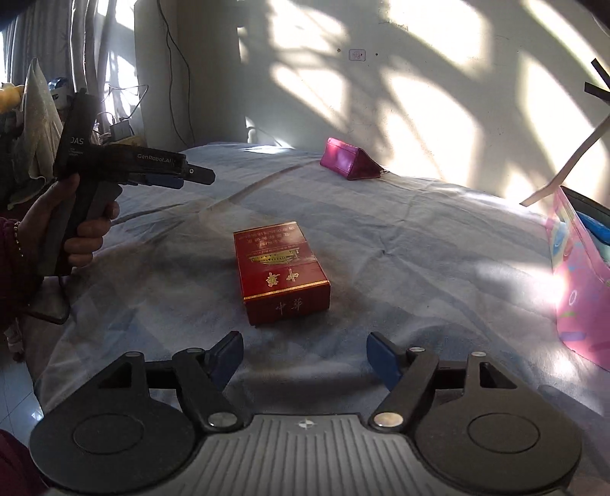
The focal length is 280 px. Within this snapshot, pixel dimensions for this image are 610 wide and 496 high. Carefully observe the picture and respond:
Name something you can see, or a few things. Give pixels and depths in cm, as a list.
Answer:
- red cigarette box [282,273]: 16.7 cm
- blue striped bedsheet [419,244]: 25.7 cm

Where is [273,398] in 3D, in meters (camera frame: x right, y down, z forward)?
(-0.018, 0.069, 0.138)

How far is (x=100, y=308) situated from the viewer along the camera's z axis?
7.50 inches

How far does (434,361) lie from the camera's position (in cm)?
8.3

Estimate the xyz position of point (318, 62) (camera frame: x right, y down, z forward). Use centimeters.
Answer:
(2.0, -40.9, 45.4)

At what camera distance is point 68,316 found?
7.10 inches

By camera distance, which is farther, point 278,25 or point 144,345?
point 278,25

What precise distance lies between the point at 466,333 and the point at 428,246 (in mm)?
111

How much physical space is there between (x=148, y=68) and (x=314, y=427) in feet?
2.967

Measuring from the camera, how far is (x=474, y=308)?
183 mm

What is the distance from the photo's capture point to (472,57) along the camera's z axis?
301 mm

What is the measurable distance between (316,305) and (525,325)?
0.163 metres

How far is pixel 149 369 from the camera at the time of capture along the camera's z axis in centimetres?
7.7

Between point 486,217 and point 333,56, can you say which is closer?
point 486,217

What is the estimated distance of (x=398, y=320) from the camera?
7.10 inches

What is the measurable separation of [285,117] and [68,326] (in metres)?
0.577

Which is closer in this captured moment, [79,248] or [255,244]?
[255,244]

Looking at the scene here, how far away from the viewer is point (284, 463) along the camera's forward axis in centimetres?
4.4
